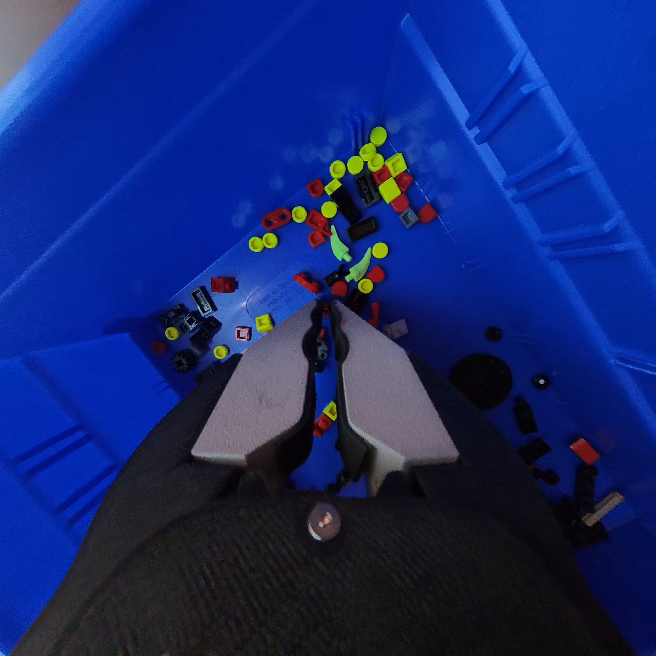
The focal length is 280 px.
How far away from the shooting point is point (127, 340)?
164 millimetres

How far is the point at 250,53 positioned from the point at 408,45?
57mm

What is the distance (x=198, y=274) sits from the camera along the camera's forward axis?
0.514ft

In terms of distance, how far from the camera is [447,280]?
0.482 feet

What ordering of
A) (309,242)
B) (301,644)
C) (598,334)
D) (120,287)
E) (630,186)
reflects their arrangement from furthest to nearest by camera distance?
(309,242), (120,287), (598,334), (630,186), (301,644)

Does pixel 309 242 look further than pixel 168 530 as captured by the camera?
Yes

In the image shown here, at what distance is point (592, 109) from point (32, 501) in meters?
0.200

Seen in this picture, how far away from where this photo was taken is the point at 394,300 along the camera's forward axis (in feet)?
0.494

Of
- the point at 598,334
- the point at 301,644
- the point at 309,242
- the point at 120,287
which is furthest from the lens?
the point at 309,242

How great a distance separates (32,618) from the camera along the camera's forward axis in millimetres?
85

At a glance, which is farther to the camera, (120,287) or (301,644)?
(120,287)

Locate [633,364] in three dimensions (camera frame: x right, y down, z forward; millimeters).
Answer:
(102, 12, 93)

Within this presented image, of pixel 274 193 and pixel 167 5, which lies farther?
pixel 274 193

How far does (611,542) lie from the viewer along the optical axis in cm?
15.8

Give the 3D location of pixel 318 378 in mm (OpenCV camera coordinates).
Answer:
(-6, 30, 163)

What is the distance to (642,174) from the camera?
0.060 m

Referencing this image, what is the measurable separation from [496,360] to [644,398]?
0.055 meters

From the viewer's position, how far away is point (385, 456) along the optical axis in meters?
0.065

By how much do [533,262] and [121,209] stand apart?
143 millimetres

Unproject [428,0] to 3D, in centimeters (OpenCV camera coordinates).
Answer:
(2.8, -9.2, 7.8)

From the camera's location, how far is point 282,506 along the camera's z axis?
2.04 inches

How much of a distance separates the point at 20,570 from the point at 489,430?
149 millimetres

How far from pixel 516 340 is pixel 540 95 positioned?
0.376 feet
